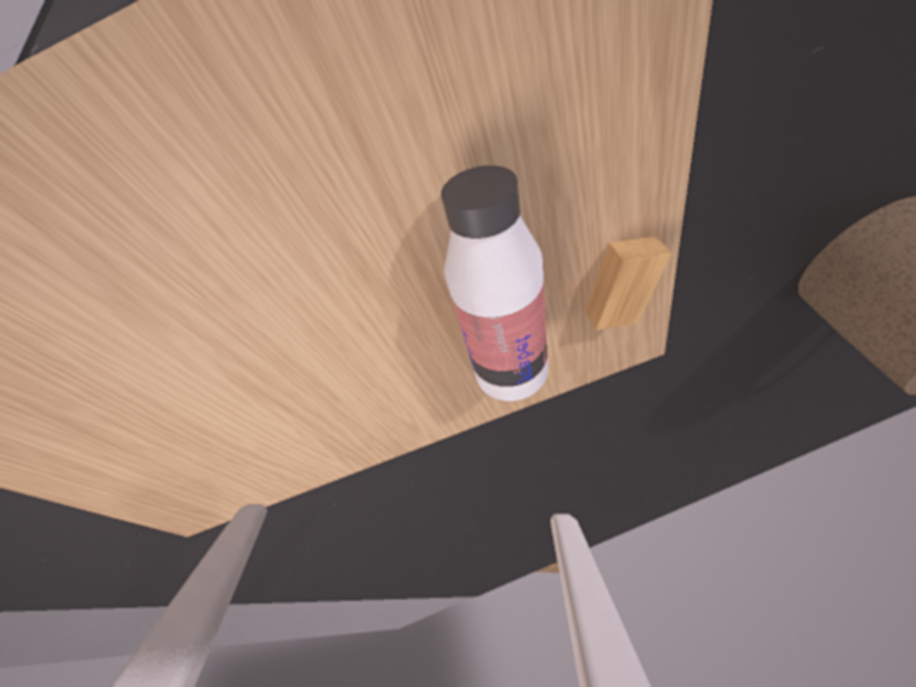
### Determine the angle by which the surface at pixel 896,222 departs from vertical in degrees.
3

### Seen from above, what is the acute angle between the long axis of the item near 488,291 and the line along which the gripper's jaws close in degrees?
76

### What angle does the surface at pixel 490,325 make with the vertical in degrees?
64

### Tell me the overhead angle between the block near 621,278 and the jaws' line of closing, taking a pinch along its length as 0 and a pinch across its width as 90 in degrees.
89

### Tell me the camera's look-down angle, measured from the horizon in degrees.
40

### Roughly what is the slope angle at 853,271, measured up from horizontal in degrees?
88

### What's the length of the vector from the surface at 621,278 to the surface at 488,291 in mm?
93

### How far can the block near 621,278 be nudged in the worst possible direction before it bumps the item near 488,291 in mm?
36

